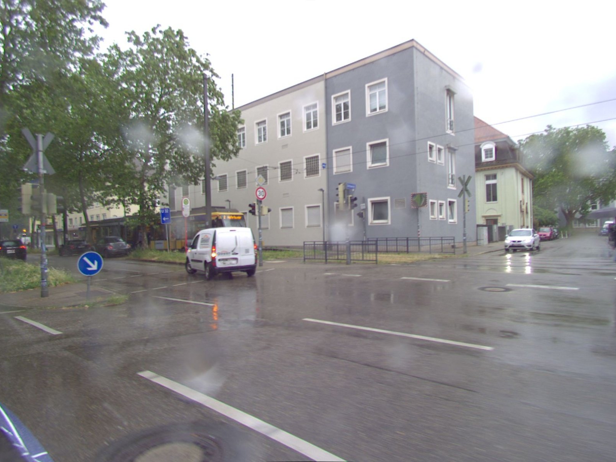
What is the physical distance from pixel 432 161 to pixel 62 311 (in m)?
23.0

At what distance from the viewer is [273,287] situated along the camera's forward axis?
10.9 meters

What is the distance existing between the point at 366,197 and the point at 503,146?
31.2 meters

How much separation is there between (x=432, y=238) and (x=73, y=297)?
832 inches

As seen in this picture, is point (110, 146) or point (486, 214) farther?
point (486, 214)

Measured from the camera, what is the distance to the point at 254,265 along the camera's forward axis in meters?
13.2

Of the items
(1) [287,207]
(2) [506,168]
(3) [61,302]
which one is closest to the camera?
(3) [61,302]

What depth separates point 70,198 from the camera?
3925 cm

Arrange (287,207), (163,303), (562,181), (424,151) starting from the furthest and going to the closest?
(562,181)
(287,207)
(424,151)
(163,303)

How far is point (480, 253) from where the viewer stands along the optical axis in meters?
21.5

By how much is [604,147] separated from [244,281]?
8012cm

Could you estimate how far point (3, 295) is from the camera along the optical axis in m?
12.3

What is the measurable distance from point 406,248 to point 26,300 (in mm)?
19945

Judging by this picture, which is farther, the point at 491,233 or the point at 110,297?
the point at 491,233

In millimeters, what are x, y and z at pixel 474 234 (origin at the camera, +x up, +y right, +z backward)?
(-269, 13845, -31690)

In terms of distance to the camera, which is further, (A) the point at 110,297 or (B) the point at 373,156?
(B) the point at 373,156

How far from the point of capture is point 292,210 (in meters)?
31.8

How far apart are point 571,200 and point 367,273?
244ft

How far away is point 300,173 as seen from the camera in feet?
102

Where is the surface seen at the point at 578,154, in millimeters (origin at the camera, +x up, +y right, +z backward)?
(13491, 49237, -69100)

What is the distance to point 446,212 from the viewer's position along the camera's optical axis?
27.6m

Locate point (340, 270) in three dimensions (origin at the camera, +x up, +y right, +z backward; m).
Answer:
(-1.44, 1.24, -14.46)

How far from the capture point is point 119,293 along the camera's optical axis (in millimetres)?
11191
